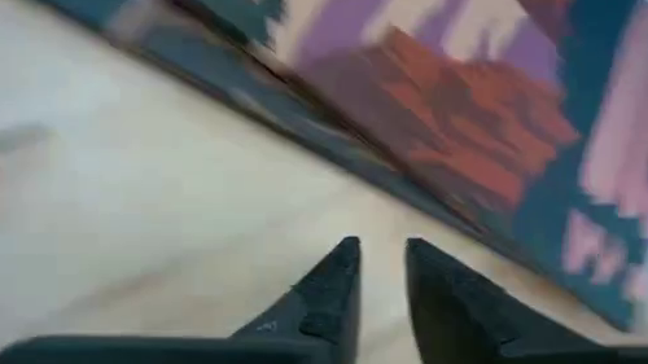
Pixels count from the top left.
The picture puts the surface at column 230, row 140 at a depth of 139 mm.
The surface at column 213, row 169 sits 136 mm from the camera.
From the lens, the surface at column 210, row 328 is about 128 mm away.
From the viewpoint of this photo, the surface at column 513, row 150 is 166 mm away.
Between the surface at column 115, row 152 and the surface at column 415, row 280, the greater distance from the camera belongs to the surface at column 115, row 152.
